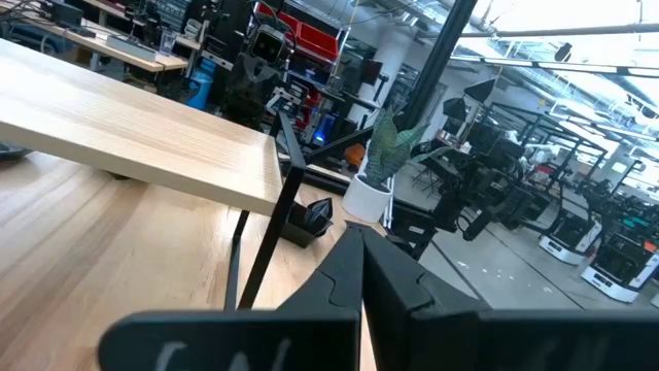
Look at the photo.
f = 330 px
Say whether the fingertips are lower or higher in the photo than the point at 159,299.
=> higher
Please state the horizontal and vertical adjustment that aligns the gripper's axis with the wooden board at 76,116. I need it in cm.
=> 19.0 to the left / 2.4 up
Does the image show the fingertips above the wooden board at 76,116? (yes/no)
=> no
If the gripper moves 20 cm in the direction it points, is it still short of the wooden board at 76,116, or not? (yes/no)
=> no
